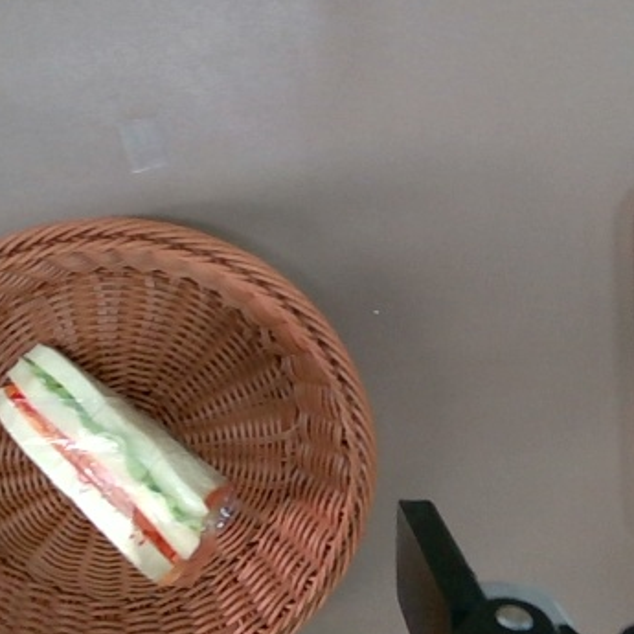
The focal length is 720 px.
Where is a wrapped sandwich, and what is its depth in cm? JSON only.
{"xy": [114, 462], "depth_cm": 36.2}
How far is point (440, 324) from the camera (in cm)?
45.7
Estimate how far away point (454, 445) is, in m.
0.473
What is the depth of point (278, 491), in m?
0.456
